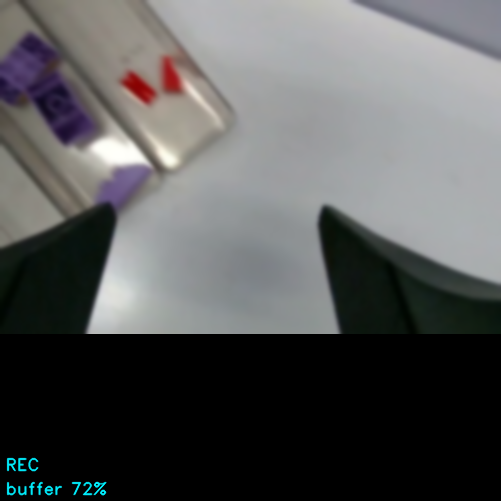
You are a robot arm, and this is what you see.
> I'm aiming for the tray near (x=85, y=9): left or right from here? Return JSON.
{"answer": "left"}
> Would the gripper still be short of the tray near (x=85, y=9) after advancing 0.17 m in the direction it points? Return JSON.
{"answer": true}
